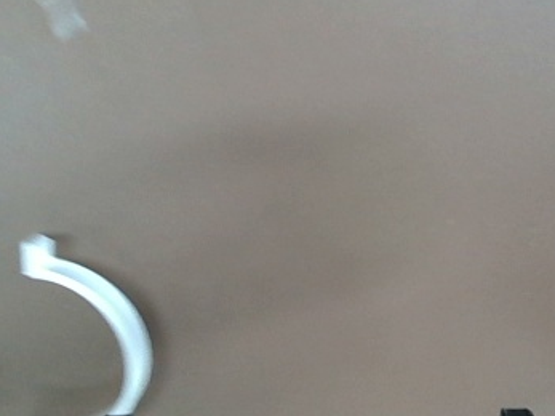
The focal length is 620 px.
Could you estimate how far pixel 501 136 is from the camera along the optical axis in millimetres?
429

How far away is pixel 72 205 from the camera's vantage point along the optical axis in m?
0.49

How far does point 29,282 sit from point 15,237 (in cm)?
3.8

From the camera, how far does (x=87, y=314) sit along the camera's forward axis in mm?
518

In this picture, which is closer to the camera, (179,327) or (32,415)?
(179,327)

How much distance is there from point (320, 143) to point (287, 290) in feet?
0.39

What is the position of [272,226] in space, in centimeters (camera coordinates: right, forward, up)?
(-0.2, 47.4, -1.4)

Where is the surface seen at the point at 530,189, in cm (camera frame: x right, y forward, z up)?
(18.6, 43.7, 1.3)

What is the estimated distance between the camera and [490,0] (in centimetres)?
40.4

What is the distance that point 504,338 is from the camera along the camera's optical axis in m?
0.47

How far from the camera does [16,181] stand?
49.2 cm

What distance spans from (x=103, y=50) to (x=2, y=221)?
15.7 cm

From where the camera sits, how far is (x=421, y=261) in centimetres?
46.6

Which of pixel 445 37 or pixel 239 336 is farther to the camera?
pixel 239 336

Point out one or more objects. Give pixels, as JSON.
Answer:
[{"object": "white curved plastic half-ring", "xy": [135, 348]}]

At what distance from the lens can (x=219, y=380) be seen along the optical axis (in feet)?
1.71

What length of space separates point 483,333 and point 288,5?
0.949ft
